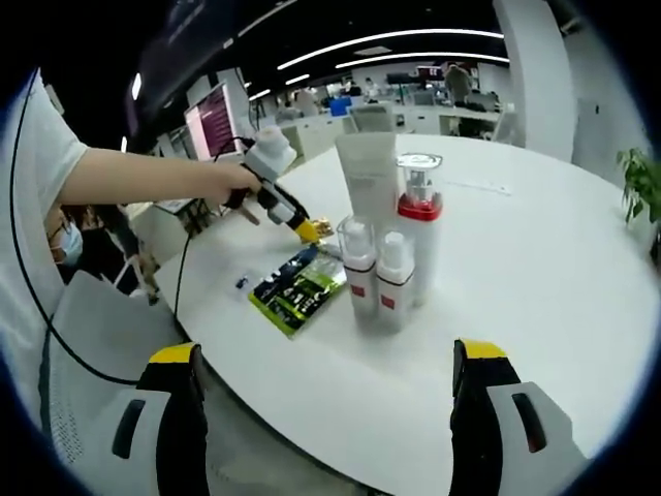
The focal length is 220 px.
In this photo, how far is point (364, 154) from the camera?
0.596ft

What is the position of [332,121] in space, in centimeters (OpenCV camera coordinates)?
(6.3, -154.7, 233.1)

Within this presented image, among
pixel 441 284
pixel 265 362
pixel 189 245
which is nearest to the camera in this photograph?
pixel 265 362

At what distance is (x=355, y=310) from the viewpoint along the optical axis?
0.24 m

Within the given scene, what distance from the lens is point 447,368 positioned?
0.563 feet

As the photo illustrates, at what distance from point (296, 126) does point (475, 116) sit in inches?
90.64

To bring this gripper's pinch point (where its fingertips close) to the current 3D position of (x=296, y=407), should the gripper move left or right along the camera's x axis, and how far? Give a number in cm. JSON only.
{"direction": "left", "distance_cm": 4.1}

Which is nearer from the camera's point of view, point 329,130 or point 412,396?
point 412,396

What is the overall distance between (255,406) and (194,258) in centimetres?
39.6

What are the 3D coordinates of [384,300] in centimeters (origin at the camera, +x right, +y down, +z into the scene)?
(5.4, 4.8, 19.8)

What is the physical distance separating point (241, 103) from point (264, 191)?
4.71 metres

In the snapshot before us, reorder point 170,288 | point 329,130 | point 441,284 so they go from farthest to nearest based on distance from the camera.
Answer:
point 329,130
point 170,288
point 441,284

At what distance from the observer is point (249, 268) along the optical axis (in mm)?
378

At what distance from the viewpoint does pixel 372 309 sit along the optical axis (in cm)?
22.6

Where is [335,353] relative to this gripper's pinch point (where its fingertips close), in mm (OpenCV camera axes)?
(-2, 59, 93)

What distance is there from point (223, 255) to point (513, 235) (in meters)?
0.57

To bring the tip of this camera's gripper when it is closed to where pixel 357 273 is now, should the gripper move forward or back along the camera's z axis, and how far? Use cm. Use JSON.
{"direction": "forward", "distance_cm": 7.2}

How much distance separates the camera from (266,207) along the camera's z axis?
1.095 ft

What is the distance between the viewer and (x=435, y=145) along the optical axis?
745mm

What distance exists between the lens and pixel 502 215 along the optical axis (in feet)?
1.07

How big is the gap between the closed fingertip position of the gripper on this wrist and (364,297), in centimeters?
9.3

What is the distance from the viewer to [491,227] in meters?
0.31

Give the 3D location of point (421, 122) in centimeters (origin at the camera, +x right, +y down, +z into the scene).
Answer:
(100.1, -133.5, 186.9)

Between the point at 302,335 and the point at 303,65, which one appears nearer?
the point at 302,335

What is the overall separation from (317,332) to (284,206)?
0.20 metres

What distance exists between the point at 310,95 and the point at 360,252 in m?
4.53

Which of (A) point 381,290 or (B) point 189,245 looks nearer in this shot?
(A) point 381,290
